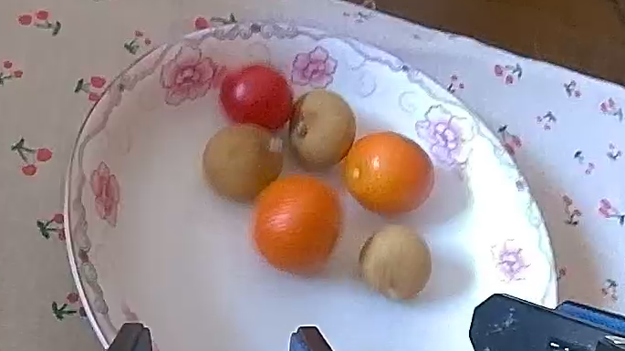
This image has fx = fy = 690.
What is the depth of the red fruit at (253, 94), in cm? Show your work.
Physical span ≈ 2.9 cm
Endpoints: (220, 87), (293, 104)
Span in pixels = sqrt((293 - 220)^2 + (104 - 87)^2) = 75 px
Depth = focal length * physical span / span in pixels = 690 * 2.9 / 75 = 26.7 cm
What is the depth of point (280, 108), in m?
0.263
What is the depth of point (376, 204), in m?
0.255
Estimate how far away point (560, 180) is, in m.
0.325
